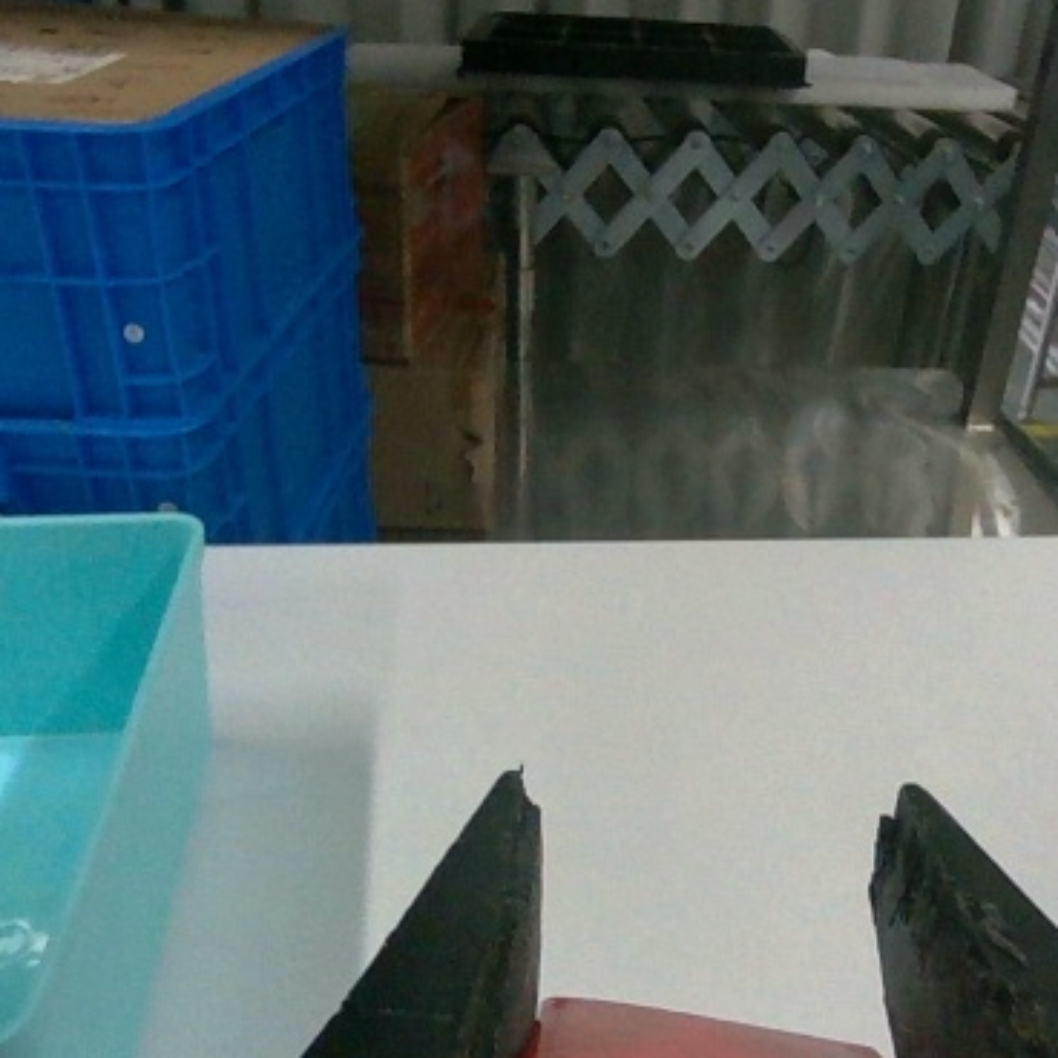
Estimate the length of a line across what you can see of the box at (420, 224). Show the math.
Real size ≈ 21.8 cm
Edges: (415, 96), (426, 340)
Size in the image = √((426 − 415)² + (340 − 96)²) = 244 px
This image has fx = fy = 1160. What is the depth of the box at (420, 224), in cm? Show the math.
Depth = focal length × real size / size in the image = 1160 × 21.8 / 244 = 103.6 cm
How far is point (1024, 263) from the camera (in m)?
1.281
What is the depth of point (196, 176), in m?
0.606
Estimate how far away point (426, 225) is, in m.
1.052
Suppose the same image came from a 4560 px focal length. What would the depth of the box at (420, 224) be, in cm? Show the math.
Depth = focal length × real size / size in the image = 4560 × 21.8 / 244 = 407.4 cm
